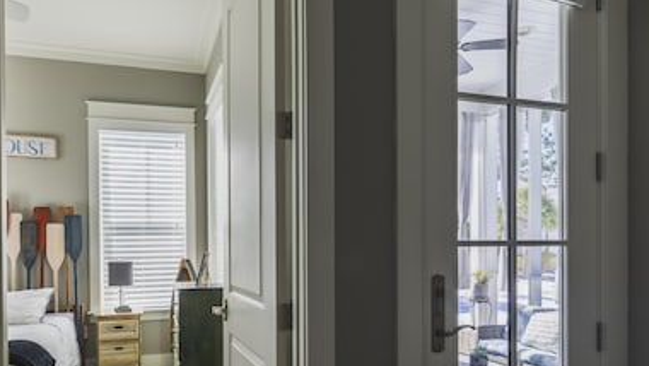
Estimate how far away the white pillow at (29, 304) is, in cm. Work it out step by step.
Endpoints: (6, 294), (52, 294)
True span: about 36.7 cm
Span in pixels = 52 - 6 = 46 px
Focal length: about 500 px
Depth = focal length * true span / span in pixels = 500 * 36.7 / 46 = 398.9 cm
